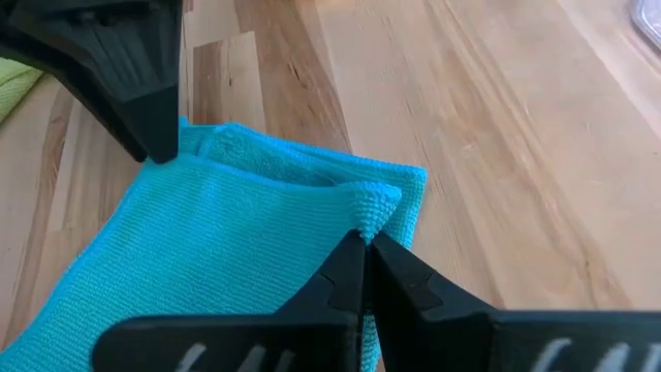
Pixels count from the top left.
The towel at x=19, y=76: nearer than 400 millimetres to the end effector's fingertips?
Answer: yes
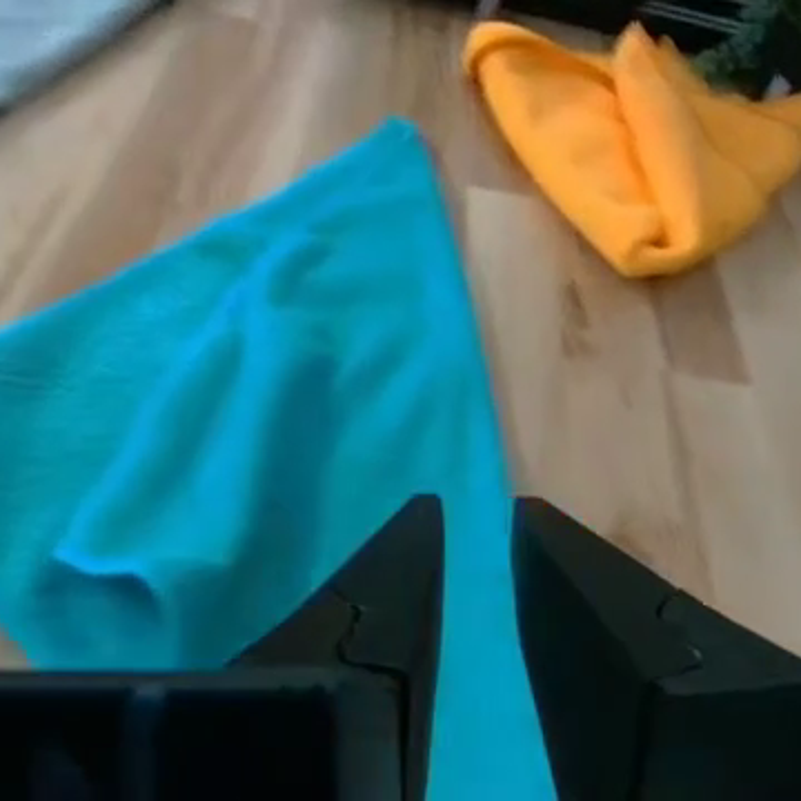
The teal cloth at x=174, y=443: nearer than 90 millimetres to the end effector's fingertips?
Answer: no
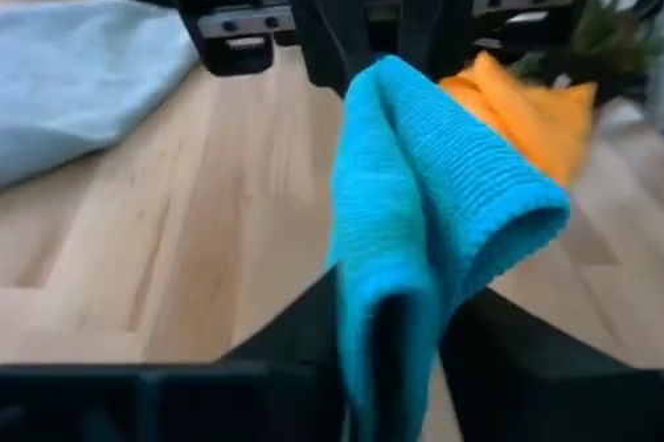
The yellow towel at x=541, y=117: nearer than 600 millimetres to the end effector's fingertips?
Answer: yes
